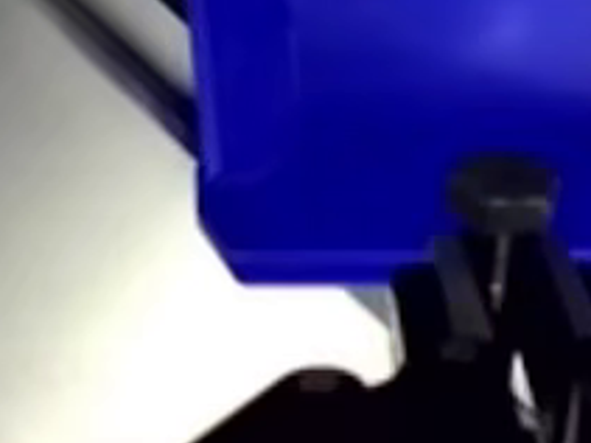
- depth reading for the blue bin located at (525, 51) (meters): 0.319
- the surface at (133, 180) depth value (meters): 0.347
- the surface at (79, 329) distance from lens (meters): 0.377
- the surface at (329, 77) depth value (meters): 0.329
- distance between the surface at (18, 110) and the surface at (357, 60) (meters): 0.111
